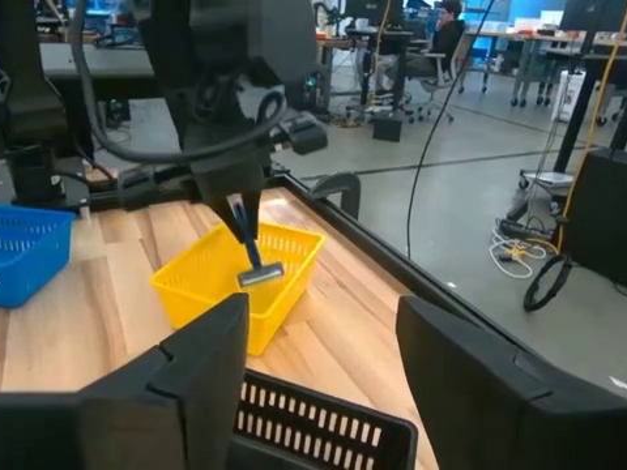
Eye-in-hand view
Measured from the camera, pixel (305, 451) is 27.9 cm away.
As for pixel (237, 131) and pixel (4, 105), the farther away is pixel (4, 105).
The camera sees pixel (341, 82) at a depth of 495.6 cm.
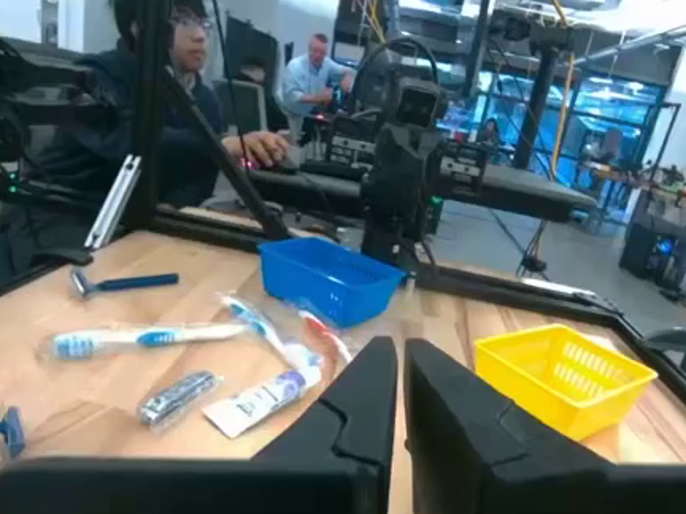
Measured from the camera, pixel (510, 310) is 74.0 cm away.
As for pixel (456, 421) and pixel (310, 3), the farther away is pixel (310, 3).
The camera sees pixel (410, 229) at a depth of 74.5 cm.
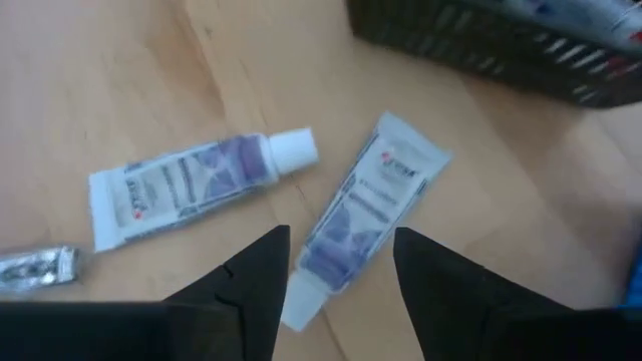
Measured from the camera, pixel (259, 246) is 8.7 cm away.
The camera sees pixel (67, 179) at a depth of 14.8 cm.
